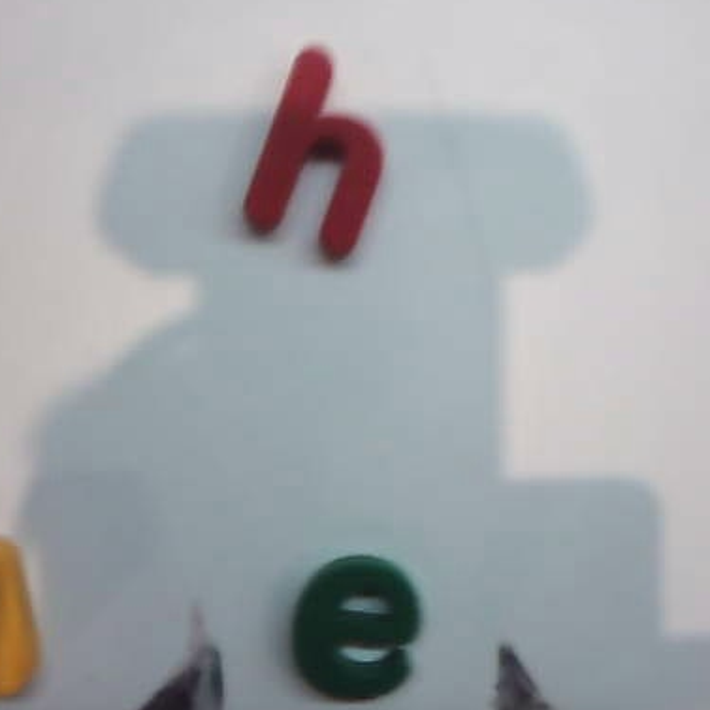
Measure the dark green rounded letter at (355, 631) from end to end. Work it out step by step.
Real size ≈ 2.4 cm
Opposite edges: (355, 556), (355, 699)
Apparent size = 699 - 556 = 143 px
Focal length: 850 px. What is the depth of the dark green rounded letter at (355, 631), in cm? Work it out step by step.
Depth = focal length · real size / apparent size = 850 · 2.4 / 143 = 14.3 cm
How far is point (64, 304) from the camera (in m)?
0.14
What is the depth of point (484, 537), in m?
0.15
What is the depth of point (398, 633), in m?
0.15
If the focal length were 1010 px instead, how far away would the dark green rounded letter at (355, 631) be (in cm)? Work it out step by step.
Depth = focal length · real size / apparent size = 1010 · 2.4 / 143 = 17.0 cm
